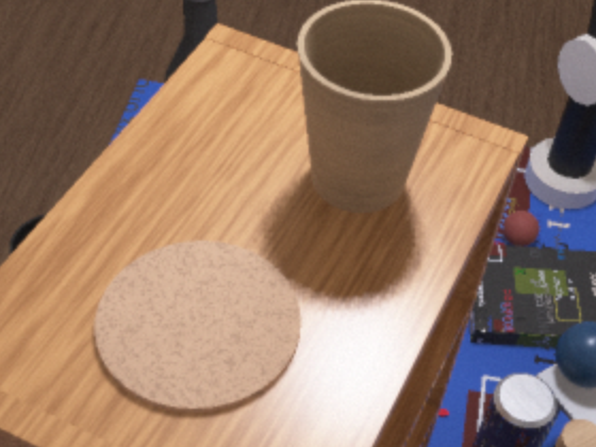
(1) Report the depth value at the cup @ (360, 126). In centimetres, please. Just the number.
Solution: 42.2
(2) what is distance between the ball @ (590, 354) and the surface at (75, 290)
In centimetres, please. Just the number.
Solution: 46.8
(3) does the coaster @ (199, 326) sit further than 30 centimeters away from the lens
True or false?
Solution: True.
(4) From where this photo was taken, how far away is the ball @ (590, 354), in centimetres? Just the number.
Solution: 74.7
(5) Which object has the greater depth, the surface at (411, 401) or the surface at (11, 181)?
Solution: surface at (11, 181)
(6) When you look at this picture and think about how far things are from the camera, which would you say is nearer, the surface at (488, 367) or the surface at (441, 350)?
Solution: surface at (441, 350)
